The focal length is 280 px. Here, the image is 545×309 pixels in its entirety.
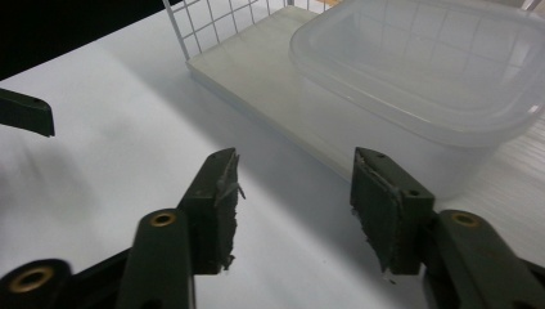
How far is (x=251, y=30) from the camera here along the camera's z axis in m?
0.315

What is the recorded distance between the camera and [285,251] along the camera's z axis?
0.563 ft

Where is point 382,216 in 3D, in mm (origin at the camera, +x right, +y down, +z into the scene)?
(32, 18, 81)

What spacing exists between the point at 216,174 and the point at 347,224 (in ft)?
0.394

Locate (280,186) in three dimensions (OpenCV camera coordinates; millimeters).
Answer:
(6, 23, 201)

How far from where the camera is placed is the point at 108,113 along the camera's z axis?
272 millimetres

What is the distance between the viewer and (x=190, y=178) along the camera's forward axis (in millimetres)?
213

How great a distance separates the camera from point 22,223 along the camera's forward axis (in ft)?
0.665

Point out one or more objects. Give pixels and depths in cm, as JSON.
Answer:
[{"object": "container", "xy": [424, 83], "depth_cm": 22.7}]

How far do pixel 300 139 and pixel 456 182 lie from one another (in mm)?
101

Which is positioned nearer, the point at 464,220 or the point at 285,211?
the point at 464,220

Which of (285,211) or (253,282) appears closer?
(253,282)

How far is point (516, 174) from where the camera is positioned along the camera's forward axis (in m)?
0.168

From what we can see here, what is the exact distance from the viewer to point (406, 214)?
7.2cm

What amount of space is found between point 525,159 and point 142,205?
0.257 metres

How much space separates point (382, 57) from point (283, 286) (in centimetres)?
21.0

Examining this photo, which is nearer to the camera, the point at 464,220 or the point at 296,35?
the point at 464,220

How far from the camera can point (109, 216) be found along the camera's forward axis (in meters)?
0.200
